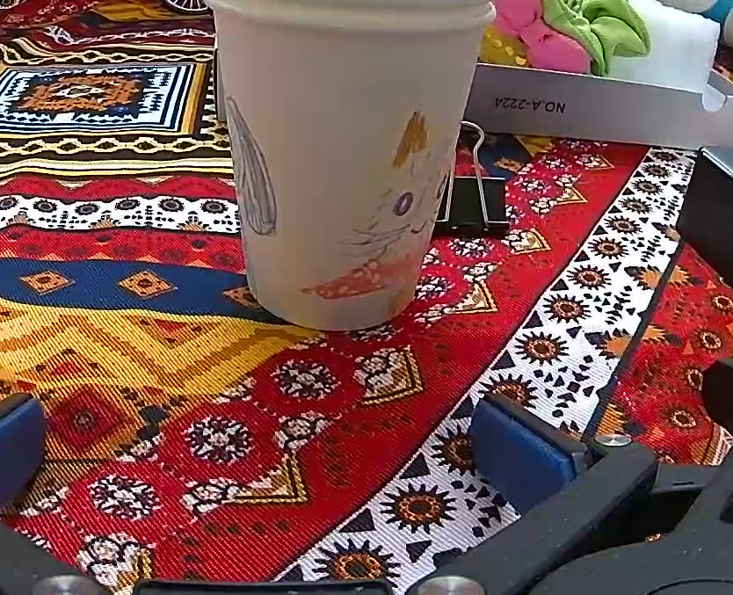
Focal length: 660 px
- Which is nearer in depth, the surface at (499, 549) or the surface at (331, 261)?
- The surface at (499, 549) is nearer.
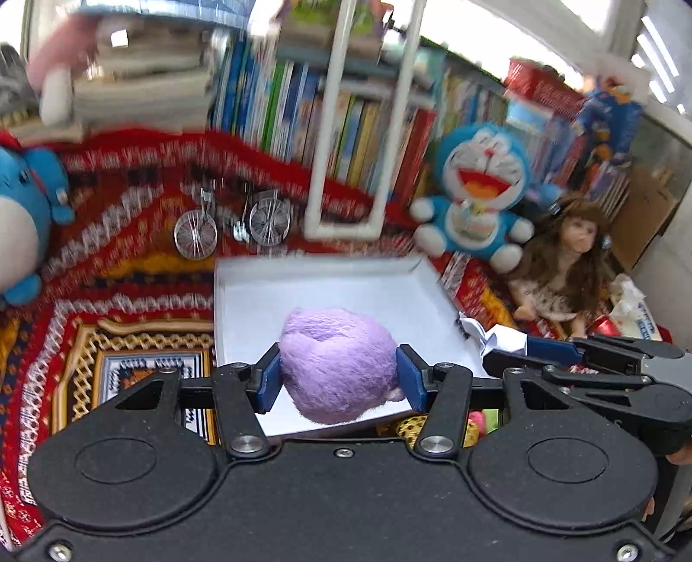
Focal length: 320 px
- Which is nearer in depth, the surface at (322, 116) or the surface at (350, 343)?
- The surface at (350, 343) is nearer.
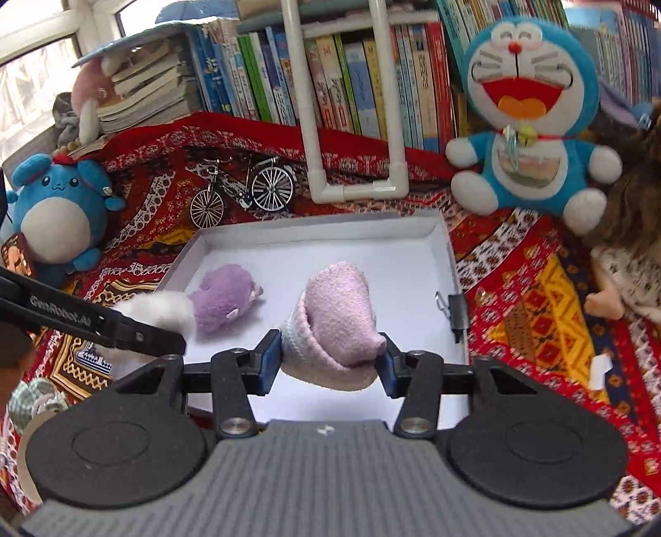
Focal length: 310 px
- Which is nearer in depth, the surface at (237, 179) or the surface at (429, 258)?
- The surface at (429, 258) is nearer.
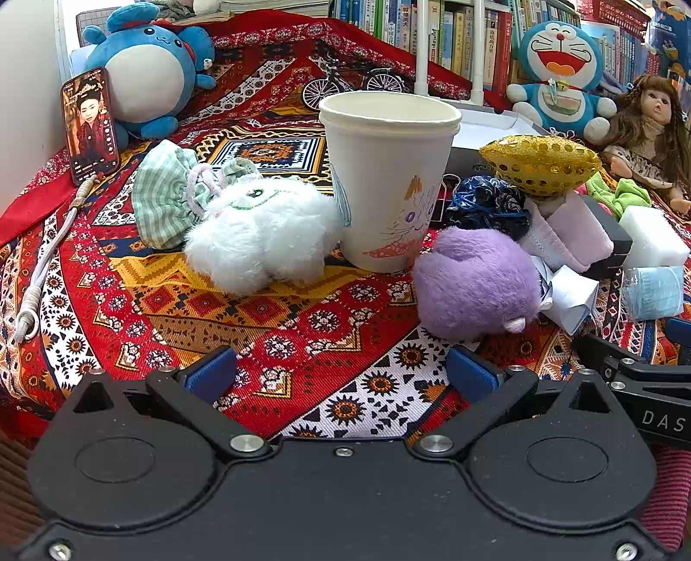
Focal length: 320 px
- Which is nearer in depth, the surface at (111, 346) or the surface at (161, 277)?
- The surface at (111, 346) is nearer.
